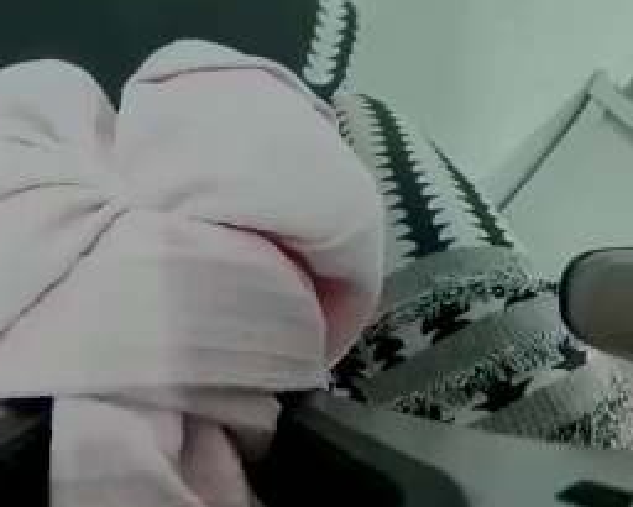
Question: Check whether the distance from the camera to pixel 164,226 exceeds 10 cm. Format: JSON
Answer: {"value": false}

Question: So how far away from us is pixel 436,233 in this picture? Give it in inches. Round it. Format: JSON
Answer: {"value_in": 13}

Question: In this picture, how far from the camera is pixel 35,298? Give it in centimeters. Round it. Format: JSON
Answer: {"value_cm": 6}

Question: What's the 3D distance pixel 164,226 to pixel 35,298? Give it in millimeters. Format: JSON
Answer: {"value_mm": 31}

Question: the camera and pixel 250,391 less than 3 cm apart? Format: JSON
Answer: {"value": false}

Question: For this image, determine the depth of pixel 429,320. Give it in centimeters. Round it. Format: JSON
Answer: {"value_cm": 32}

